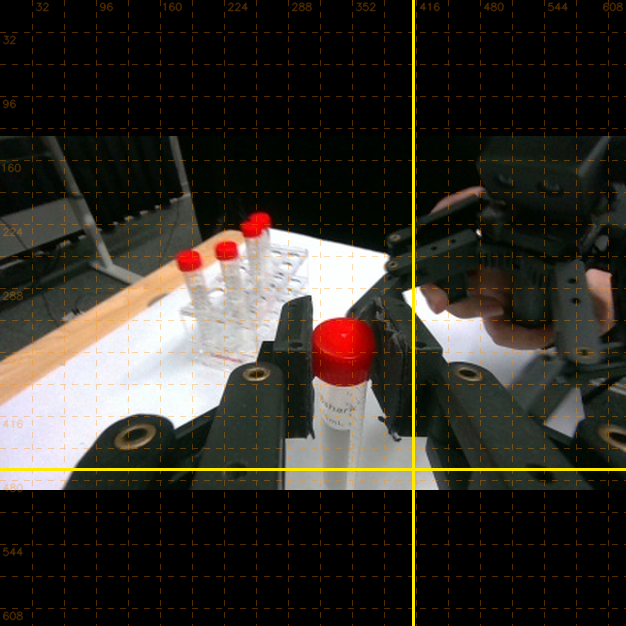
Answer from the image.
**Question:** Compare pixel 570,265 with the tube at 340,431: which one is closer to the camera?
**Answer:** tube at 340,431

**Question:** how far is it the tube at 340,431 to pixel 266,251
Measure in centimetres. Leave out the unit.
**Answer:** 28

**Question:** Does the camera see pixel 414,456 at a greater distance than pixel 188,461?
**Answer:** Yes

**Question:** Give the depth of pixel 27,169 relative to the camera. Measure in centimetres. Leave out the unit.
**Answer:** 147

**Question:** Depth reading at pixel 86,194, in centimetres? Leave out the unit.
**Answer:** 188

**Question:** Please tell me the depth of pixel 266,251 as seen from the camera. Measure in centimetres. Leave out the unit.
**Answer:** 36

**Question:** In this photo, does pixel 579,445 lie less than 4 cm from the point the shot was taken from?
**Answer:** No

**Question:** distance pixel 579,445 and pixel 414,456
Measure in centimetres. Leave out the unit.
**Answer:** 24

